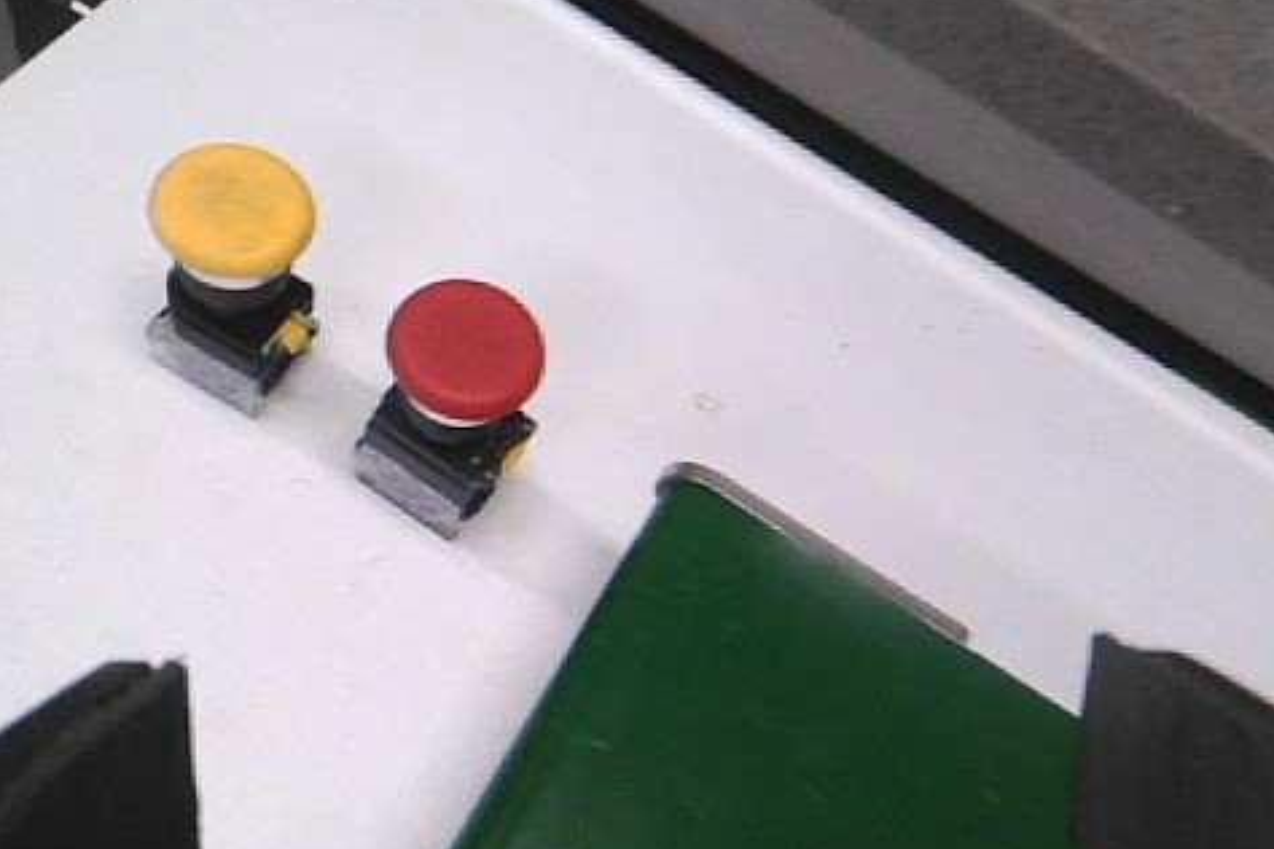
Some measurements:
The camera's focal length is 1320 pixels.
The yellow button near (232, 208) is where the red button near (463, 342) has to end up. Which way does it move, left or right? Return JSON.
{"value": "left"}
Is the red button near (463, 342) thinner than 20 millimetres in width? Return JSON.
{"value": false}
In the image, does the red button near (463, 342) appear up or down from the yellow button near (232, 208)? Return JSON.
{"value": "down"}
